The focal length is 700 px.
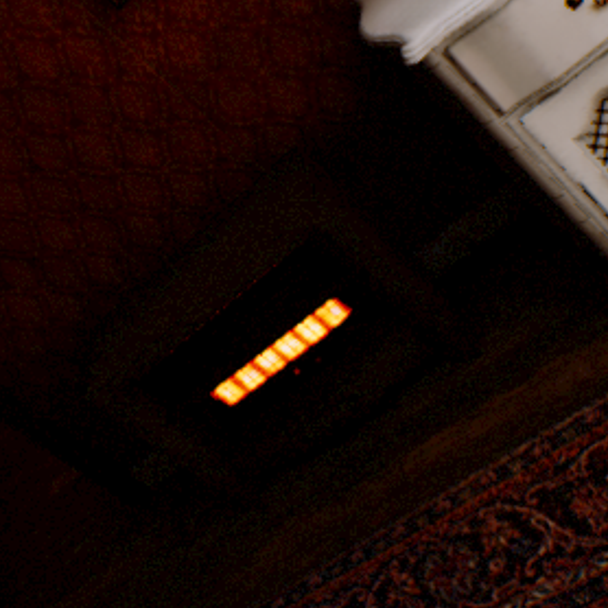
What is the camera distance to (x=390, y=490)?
2.74 meters

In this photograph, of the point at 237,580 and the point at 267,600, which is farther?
the point at 237,580

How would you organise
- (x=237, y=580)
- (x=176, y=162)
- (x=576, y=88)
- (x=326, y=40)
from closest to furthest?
1. (x=576, y=88)
2. (x=326, y=40)
3. (x=176, y=162)
4. (x=237, y=580)

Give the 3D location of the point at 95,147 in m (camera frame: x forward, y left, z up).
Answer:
(2.63, 0.83, 0.62)

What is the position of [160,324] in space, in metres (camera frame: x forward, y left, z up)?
(2.63, 0.55, -0.07)

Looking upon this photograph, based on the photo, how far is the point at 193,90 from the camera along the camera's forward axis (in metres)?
2.56

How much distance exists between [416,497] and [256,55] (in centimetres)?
165

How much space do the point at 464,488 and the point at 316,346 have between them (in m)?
0.64

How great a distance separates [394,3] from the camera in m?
2.09

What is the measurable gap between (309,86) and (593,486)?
1.56 meters

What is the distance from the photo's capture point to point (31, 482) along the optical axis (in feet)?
15.7

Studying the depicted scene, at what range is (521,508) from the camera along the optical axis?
2352 millimetres

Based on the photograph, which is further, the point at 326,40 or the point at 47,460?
the point at 47,460

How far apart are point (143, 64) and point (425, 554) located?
6.27 ft

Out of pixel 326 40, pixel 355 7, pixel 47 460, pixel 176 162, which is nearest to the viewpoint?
pixel 355 7

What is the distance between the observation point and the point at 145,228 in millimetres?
2879

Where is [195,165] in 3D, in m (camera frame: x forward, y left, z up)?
(2.75, 0.44, 0.56)

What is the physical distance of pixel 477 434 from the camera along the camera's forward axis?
2.64 m

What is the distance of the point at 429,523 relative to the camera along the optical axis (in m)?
2.52

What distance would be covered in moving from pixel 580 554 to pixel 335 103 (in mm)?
1615

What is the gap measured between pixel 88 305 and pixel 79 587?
1578 mm

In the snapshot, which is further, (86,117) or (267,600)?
(267,600)

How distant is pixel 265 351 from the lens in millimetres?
2917
